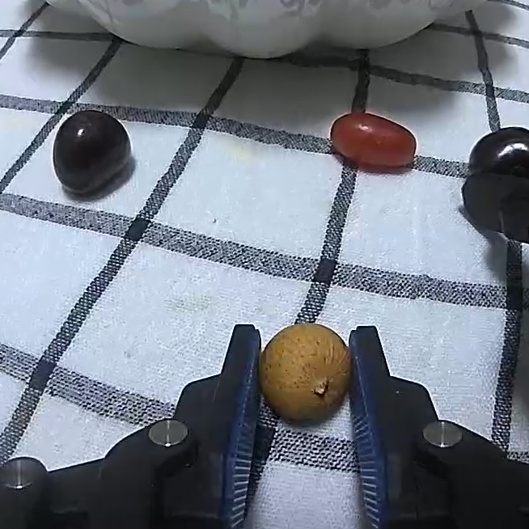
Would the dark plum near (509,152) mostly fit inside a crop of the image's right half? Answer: yes
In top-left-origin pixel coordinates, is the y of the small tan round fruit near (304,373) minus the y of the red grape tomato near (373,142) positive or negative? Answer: positive
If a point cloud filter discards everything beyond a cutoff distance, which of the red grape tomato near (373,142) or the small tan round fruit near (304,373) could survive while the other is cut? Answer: the small tan round fruit
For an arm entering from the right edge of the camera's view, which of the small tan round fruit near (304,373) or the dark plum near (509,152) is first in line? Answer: the dark plum
